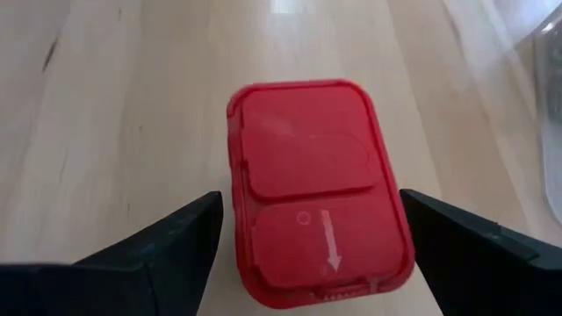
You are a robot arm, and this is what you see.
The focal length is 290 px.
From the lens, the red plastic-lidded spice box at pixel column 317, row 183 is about 8 centimetres away.
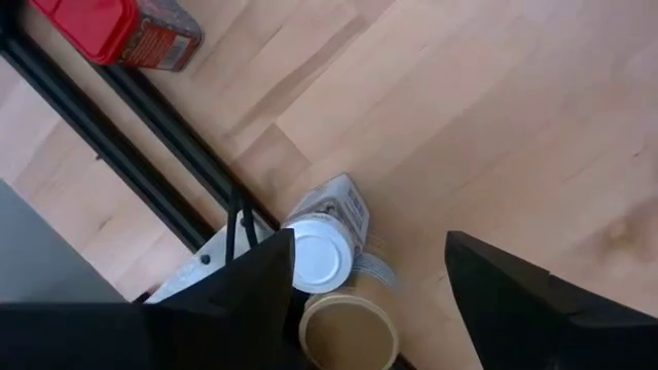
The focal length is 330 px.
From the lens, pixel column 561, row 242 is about 27 centimetres away.
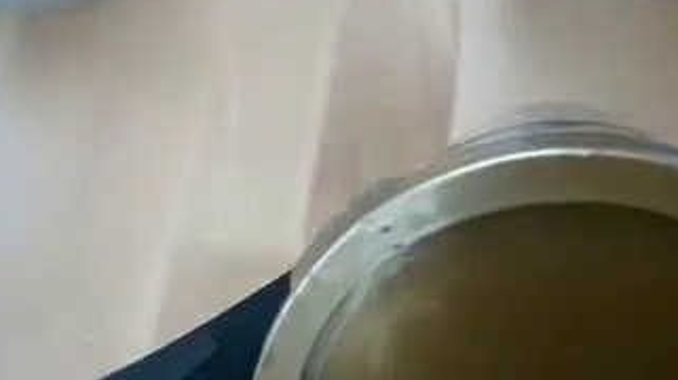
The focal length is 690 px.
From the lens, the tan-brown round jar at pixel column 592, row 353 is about 6 centimetres away.
